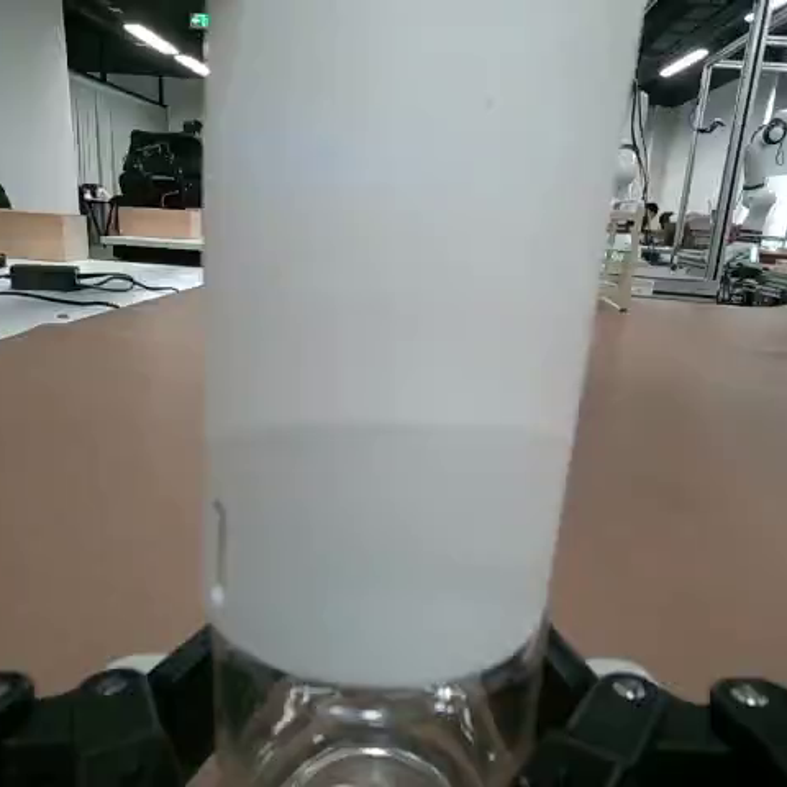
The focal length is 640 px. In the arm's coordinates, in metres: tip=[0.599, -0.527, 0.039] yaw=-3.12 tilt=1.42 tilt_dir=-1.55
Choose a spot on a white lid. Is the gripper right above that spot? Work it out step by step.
White lid: at (391, 328)
Where the gripper would land: (384, 741)
Error right in the picture ~ 0.001 m
Error up in the picture ~ -0.056 m, ignoring height (the point only appears above the landing spot because of the viewpoint)
Picture right, in the arm's axes = (cos(yaw), sin(yaw)) = (cos(-3.12), sin(-3.12)) = (-1.000, -0.022)
Picture up, in the arm's axes = (-sin(yaw), cos(yaw)) = (0.022, -1.000)
Move = error right * picture right + error up * picture up = 0.001 * (-1.000, -0.022) + (-0.056) * (0.022, -1.000) = (-0.002, 0.056) m
Target = tip + move = (0.599, -0.527) + (-0.002, 0.056) = (0.597, -0.471) m
Distance to move = sqrt((-0.002)**2 + 0.056**2) = 0.056 m
Lined up (within 0.02 m)? 0.056 >= 0.02, so no
